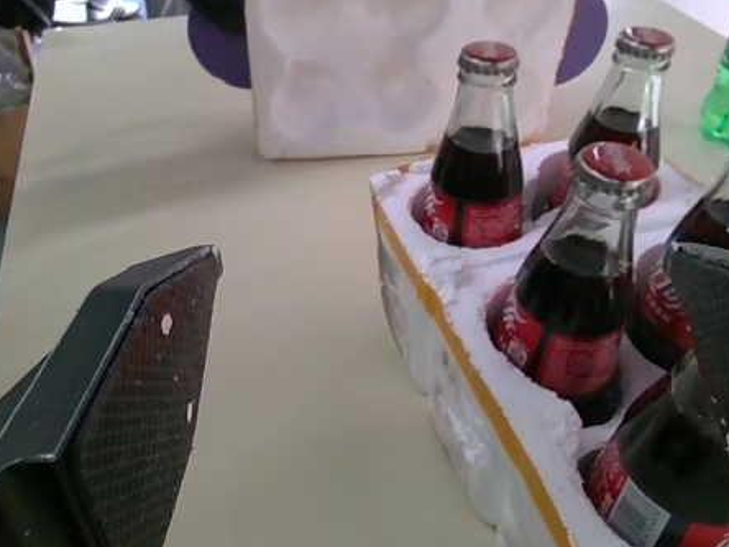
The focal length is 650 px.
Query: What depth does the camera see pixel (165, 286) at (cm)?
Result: 8.0 centimetres
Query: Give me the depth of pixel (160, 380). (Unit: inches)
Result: 3.0 inches
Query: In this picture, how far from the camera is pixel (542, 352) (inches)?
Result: 10.7 inches
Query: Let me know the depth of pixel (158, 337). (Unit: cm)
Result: 7.6 centimetres
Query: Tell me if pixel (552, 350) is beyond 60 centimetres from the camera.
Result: no
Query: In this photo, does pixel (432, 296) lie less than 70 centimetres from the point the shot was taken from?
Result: yes
